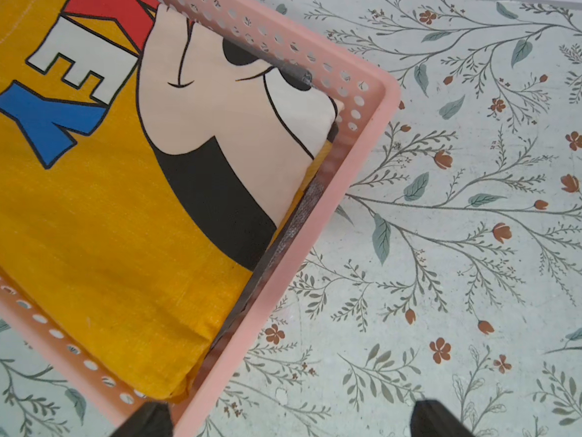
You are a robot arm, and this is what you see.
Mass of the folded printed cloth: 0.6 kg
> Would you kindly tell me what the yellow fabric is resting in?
The yellow fabric is in a pink basket with holes in its sides.
> How far away does the pink lattice basket seen at (x=366, y=141) sit from the point where this was shot?
about 0.211 m
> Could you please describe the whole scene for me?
A pink perforated basket holding a folded yellow cloth with a cartoon print sits on a pale surface patterned with leaves and small reddish flowers. Two dark, blurry tips, probably the gripper's, show at the bottom edge.
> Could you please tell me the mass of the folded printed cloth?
The folded printed cloth has a mass of 0.6 kg.
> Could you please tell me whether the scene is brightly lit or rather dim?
The scene has soft, fairly even light that is somewhat muted but clear enough to see everything.
